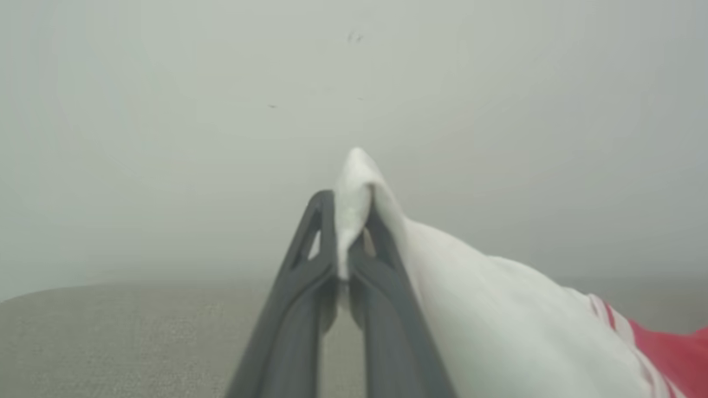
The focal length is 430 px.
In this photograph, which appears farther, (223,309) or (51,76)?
(51,76)

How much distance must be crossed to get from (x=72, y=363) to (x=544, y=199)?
61.6 centimetres

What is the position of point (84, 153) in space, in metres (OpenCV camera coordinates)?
(-0.374, -0.063, 0.586)

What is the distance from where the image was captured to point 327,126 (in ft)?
1.915

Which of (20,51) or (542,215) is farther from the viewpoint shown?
(542,215)

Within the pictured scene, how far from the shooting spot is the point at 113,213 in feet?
2.047

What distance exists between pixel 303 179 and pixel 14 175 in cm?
41.0

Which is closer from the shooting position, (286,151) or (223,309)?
(223,309)

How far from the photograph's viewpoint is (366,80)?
56.1cm

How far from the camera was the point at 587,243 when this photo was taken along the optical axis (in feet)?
2.237

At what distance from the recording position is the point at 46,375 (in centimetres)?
35.5

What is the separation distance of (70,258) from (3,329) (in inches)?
10.00

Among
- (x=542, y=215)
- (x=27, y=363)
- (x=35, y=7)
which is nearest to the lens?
(x=27, y=363)

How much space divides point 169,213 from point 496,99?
1.625 ft

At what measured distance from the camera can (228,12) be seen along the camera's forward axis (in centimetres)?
52.1

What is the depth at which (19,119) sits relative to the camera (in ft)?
1.848

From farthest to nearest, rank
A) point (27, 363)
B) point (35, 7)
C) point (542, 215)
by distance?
point (542, 215)
point (35, 7)
point (27, 363)

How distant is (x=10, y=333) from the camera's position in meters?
0.412

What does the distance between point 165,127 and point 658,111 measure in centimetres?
70.2

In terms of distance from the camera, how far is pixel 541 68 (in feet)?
1.859

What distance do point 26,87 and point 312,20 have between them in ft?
1.269

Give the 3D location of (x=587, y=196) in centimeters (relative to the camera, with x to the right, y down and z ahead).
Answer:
(35.9, -0.4, 64.9)

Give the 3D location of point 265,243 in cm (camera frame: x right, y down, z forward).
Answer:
(-13.4, 6.6, 65.0)
